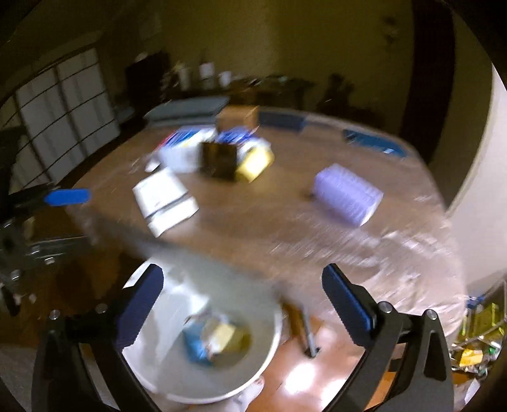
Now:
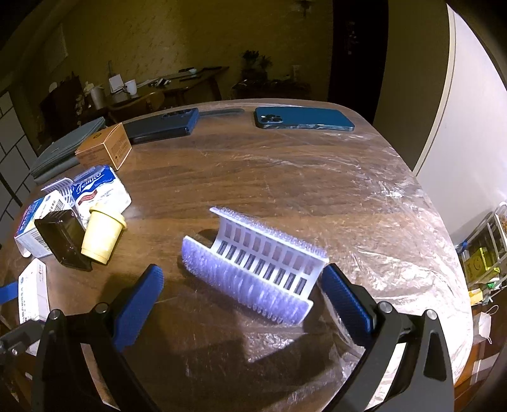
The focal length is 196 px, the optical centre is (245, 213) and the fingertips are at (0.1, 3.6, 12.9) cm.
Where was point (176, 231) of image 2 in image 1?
[297, 178]
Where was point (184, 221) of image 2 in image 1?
[304, 175]
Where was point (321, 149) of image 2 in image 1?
[381, 164]
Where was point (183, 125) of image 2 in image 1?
[296, 125]
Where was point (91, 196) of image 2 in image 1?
[244, 144]
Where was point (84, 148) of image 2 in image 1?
[226, 114]
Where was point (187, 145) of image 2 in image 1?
[299, 139]
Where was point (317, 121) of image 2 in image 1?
[383, 147]
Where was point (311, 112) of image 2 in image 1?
[381, 141]
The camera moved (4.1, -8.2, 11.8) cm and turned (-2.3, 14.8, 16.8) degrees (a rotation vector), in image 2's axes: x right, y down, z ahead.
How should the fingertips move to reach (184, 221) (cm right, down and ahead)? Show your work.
In image 1: (304, 175)
Lens distortion: too large to triangulate
Estimated depth ~ 15.3 cm
Right of the camera ~ -4.9 cm
Down from the camera ~ 0.7 cm
Offset = (right, down, depth) - fingertips = (-4.9, 0.7, 15.3) - (0.1, 3.6, 12.9) = (-5.0, -2.9, 2.4) cm
Is that point where the fingertips would close? no
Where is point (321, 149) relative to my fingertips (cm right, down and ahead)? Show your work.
In image 1: (381, 164)
Lens distortion: too large to triangulate
Estimated depth ~ 20.7 cm
Right of the camera ~ 8.9 cm
Down from the camera ~ -7.5 cm
Offset = (right, down, depth) - fingertips = (8.9, -7.5, 20.7) - (0.1, 3.6, 12.9) = (8.8, -11.1, 7.8) cm
Is that point where the fingertips would close? no
